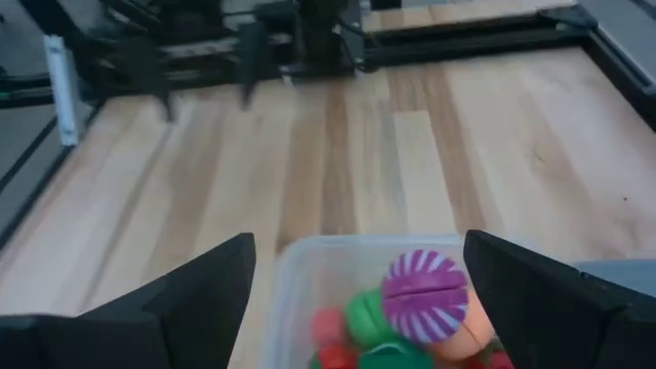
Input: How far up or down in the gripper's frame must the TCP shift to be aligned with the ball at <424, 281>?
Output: 0.062 meters down
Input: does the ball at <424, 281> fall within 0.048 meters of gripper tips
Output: no
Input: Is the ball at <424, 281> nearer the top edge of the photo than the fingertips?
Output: no
